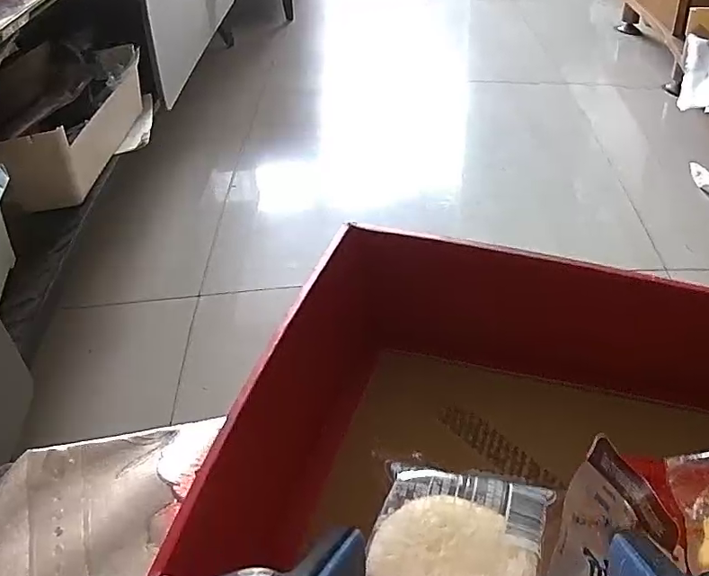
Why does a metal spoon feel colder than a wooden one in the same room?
Metal conducts heat away from your hand faster than wood does.
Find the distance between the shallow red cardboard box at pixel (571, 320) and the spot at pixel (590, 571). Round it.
Approximately 0.12 m.
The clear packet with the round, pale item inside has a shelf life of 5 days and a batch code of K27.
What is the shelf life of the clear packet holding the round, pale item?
The clear packet has a shelf life of 5 days.
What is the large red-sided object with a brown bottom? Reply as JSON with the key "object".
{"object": "box"}
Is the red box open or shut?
Open at the top
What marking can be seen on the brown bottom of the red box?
A dark, patterned strip
